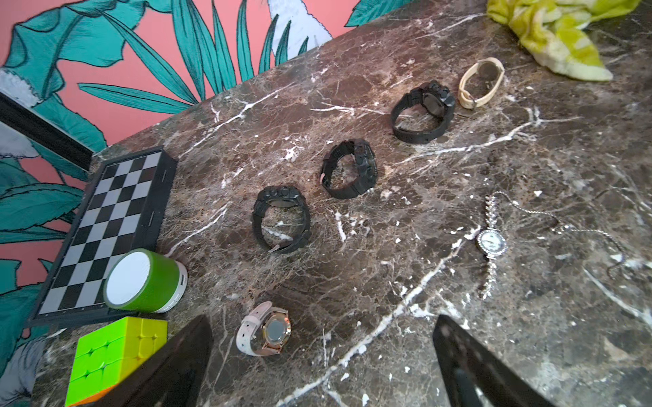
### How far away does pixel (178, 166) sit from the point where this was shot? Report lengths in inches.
It's 16.3 in away.

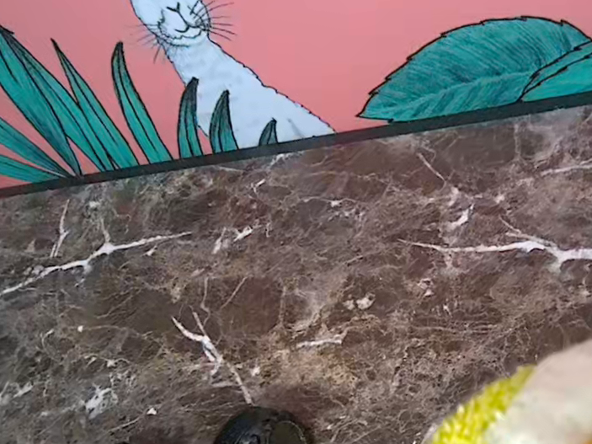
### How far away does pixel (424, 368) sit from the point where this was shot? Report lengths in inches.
It's 16.9 in away.

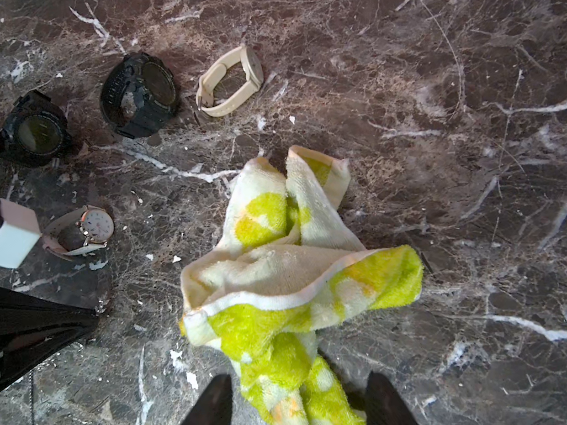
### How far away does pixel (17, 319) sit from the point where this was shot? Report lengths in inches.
It's 8.8 in away.

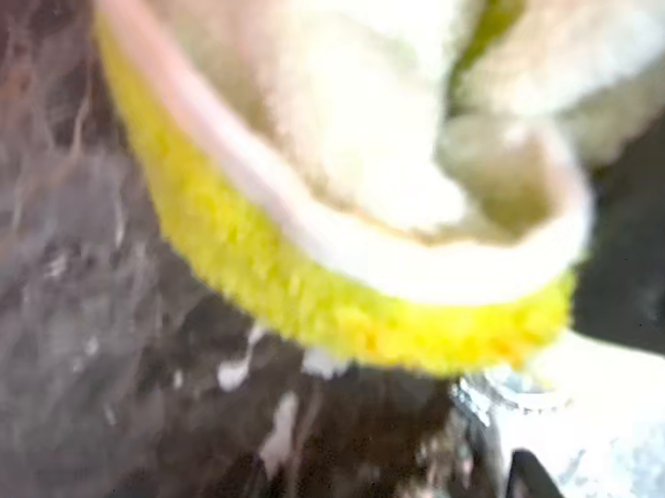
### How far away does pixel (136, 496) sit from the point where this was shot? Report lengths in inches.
It's 4.2 in away.

